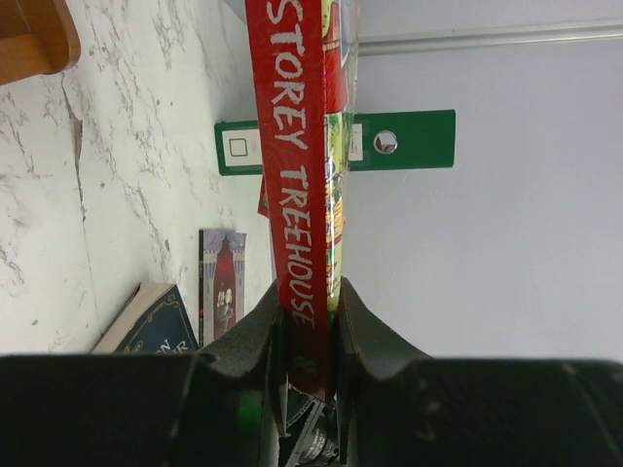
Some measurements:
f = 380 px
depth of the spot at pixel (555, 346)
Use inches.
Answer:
The spot at pixel (555, 346) sits about 32.9 inches away.
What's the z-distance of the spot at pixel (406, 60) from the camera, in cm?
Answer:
The spot at pixel (406, 60) sits about 75.6 centimetres away.
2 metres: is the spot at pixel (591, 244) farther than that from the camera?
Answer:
no
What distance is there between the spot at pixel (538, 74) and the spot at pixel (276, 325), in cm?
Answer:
The distance is about 84.3 centimetres.
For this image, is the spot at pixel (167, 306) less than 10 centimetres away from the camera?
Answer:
no
